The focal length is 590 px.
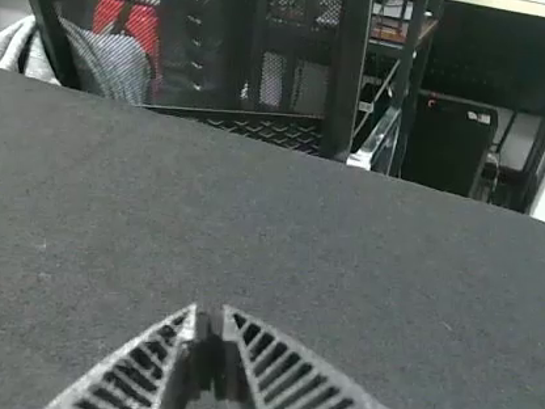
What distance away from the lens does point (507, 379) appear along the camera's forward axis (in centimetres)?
29.0

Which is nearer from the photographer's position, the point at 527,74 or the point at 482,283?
the point at 482,283

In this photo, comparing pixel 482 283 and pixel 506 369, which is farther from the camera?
pixel 482 283

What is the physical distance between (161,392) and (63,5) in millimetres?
584

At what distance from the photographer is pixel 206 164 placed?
43.4cm

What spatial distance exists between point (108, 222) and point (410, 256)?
0.612ft

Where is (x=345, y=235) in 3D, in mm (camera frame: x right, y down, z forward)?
(46, 20, 377)

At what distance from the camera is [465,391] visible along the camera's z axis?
28.0 cm

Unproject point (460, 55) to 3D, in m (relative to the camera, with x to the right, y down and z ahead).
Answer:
(0.371, -0.293, 1.195)

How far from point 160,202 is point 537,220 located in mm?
258

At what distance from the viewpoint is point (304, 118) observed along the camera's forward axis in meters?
0.60

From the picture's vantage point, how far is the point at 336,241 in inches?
14.57

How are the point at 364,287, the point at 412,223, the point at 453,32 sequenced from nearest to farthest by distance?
1. the point at 364,287
2. the point at 412,223
3. the point at 453,32

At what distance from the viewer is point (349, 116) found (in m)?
0.59

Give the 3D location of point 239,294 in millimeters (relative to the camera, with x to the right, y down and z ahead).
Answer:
(-18, 49, 320)

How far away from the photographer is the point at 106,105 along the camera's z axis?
50.0 centimetres

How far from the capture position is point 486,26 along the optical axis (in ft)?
3.81

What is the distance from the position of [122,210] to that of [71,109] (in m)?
0.15

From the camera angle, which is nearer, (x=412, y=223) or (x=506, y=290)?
(x=506, y=290)

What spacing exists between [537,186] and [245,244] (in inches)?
43.51

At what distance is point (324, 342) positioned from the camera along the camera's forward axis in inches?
11.68

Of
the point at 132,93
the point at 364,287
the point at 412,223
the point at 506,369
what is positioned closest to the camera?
the point at 506,369

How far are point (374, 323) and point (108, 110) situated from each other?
0.29m
